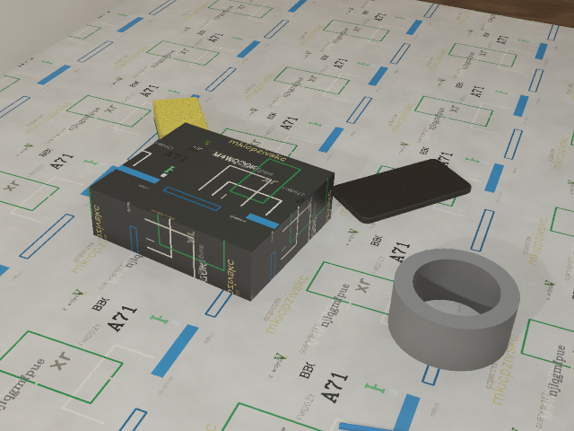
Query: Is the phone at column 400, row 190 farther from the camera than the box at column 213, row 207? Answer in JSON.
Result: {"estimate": true}
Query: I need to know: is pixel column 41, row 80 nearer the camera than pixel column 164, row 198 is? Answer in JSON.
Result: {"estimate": false}
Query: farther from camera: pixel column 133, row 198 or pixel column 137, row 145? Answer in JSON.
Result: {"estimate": "pixel column 137, row 145"}
